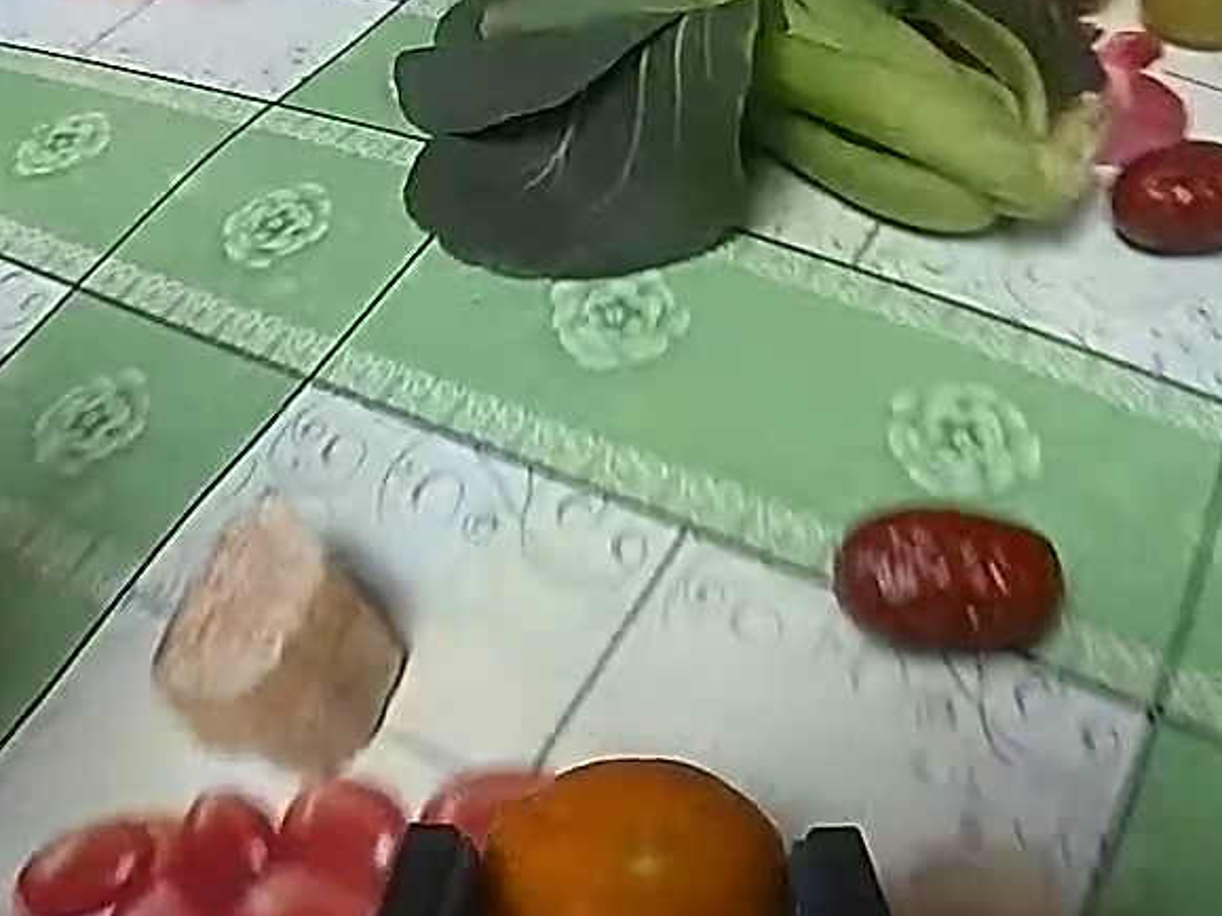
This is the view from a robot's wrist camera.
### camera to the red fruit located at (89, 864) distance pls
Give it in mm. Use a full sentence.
From the viewpoint of this photo, the red fruit located at (89, 864) is 153 mm away.

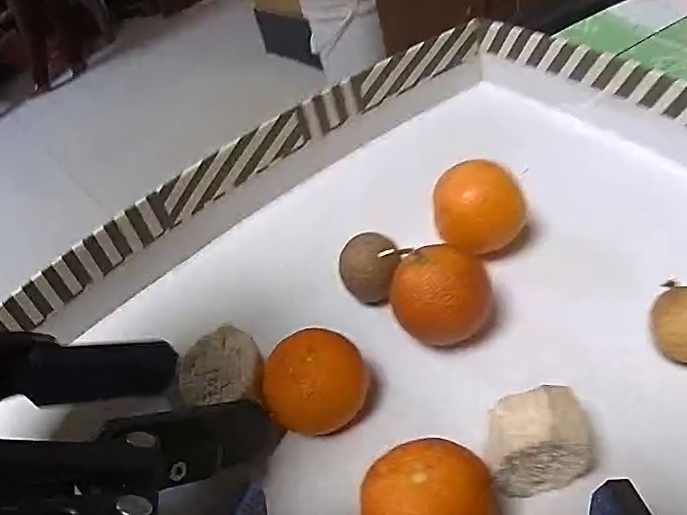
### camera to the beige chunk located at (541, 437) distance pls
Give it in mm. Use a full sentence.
From the viewpoint of this photo, the beige chunk located at (541, 437) is 140 mm away.

